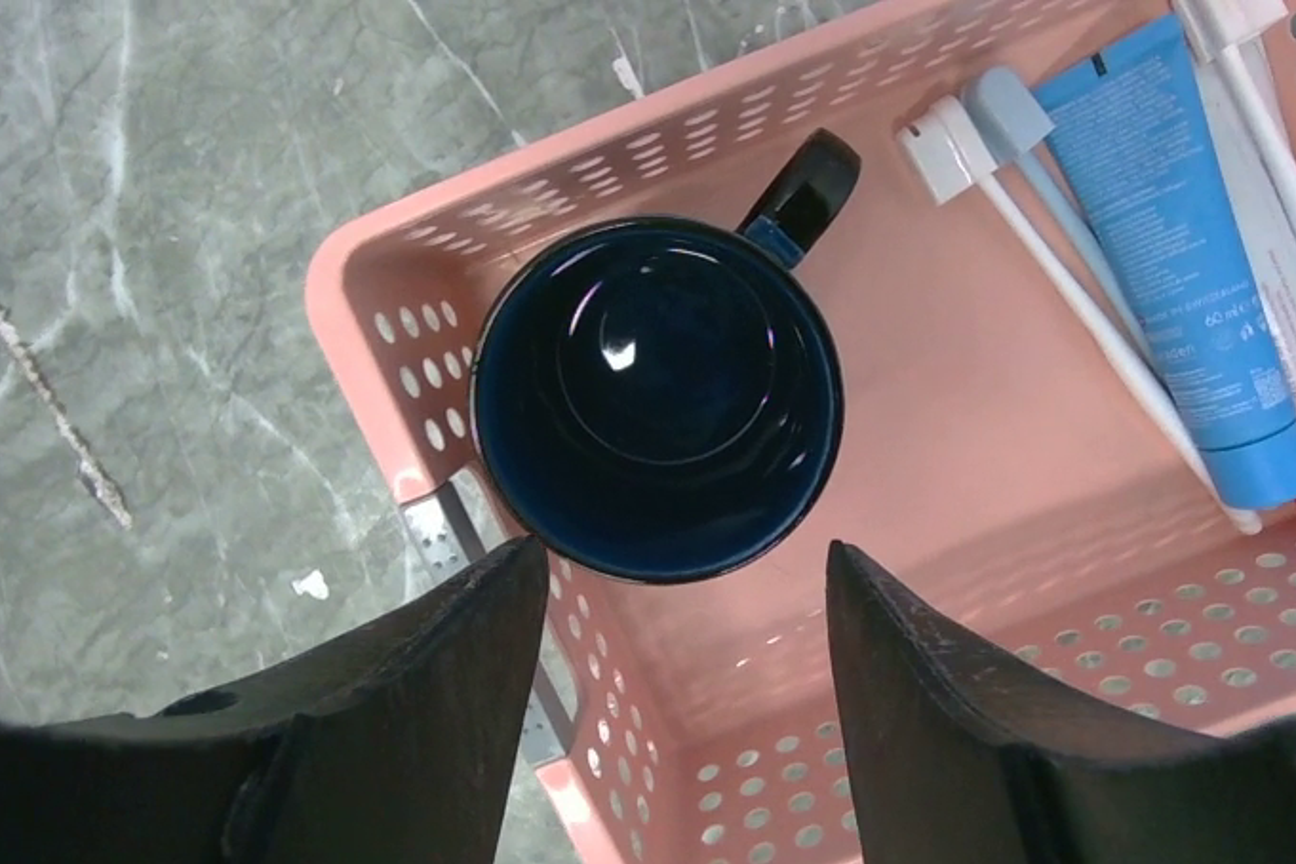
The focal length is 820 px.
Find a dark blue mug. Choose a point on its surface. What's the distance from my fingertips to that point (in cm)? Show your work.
Where the fingertips would meet: at (683, 558), depth ≈ 14.9 cm
Dark blue mug: at (655, 370), depth ≈ 26.6 cm
Ahead = object depth − fingertip depth = 26.6 − 14.9 = 11.7 cm
Right of the fingertips ≈ -1.4 cm
Down from the fingertips ≈ -4.7 cm
Total distance = √(ahead² + right² + down²) = √(11.7² + (-1.4)² + (-4.7)²) = 12.7 cm
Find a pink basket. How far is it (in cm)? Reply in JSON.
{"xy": [1013, 490], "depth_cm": 29.2}
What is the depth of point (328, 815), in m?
0.067
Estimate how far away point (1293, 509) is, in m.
0.293
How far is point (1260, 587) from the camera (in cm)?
26.8
